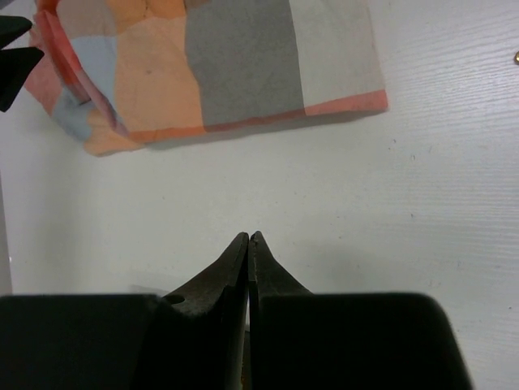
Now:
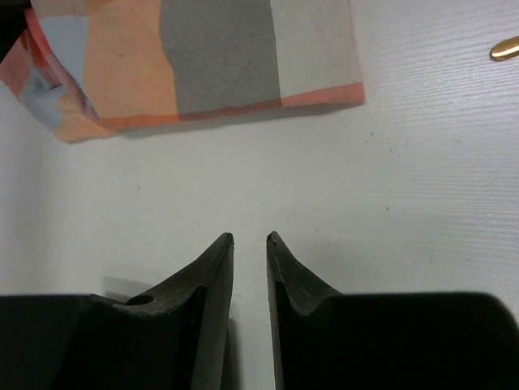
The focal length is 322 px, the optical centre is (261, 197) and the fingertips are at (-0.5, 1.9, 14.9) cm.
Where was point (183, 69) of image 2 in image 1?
[208, 83]
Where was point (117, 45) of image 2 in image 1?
[145, 63]
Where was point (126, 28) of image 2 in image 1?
[154, 46]
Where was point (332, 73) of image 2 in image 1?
[355, 81]
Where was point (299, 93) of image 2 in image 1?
[322, 103]
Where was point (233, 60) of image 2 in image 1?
[256, 73]
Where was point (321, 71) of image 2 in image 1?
[343, 81]
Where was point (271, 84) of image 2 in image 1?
[294, 95]
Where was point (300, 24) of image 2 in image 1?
[322, 36]
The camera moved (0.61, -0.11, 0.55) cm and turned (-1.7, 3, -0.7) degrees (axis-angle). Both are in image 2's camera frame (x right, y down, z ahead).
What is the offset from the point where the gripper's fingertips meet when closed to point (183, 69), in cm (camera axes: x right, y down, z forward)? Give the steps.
Match in image 1: (208, 83)
Lens distortion: small
Without the rotation = (208, 83) rotated by (1.7, -3, 0.7) degrees = (191, 70)
Disparity in x = 191 - 183 = 8 px, too small to triangulate
Depth by eye ~ 27.5 cm
Right of the camera = (x - centre x) * depth / focal length = (183 - 261) * 27.5 / 322 = -6.7 cm
Down from the camera = (y - centre y) * depth / focal length = (69 - 197) * 27.5 / 322 = -10.9 cm
From the fingertips = (right, down, depth) - fingertips = (-6.7, -10.9, 27.5) - (-0.5, 1.9, 14.9) = (-6.2, -12.8, 12.6) cm
Between the fingers? no
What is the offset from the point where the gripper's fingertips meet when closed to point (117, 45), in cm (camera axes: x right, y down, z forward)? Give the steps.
Match in image 1: (145, 63)
Lens distortion: small
Without the rotation = (145, 63) rotated by (1.7, -3, 0.7) degrees = (126, 47)
Disparity in x = 126 - 117 = 9 px, too small to triangulate
Depth by eye ~ 30.0 cm
Right of the camera ~ -13.5 cm
Down from the camera ~ -14.3 cm
From the fingertips = (right, down, depth) - fingertips = (-13.5, -14.3, 30.0) - (-0.5, 1.9, 14.9) = (-13.0, -16.2, 15.1) cm
Between the fingers? no
